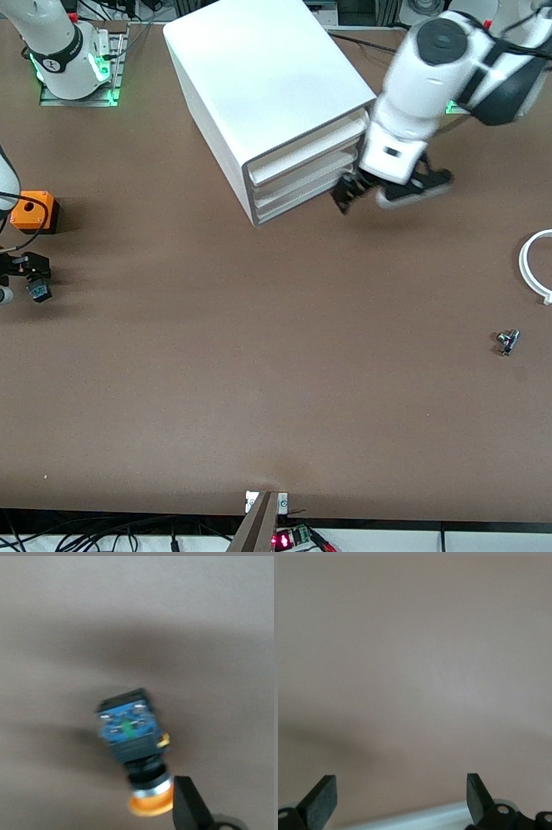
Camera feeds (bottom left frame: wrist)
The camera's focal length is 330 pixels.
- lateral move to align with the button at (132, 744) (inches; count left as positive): -1.2
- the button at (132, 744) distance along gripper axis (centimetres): 5.1
